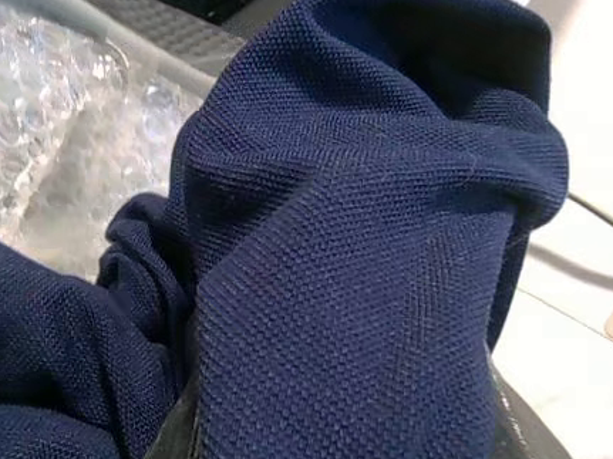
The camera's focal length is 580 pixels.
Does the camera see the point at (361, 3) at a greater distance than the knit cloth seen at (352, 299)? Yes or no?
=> yes
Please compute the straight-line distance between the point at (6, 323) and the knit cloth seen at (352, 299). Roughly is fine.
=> 58 mm
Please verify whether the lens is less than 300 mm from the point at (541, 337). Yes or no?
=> no
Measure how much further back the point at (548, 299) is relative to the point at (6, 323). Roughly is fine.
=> 347 mm
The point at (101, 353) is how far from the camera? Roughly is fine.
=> 90 mm
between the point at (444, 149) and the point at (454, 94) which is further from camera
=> the point at (454, 94)
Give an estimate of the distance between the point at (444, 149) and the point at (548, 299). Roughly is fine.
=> 395 mm
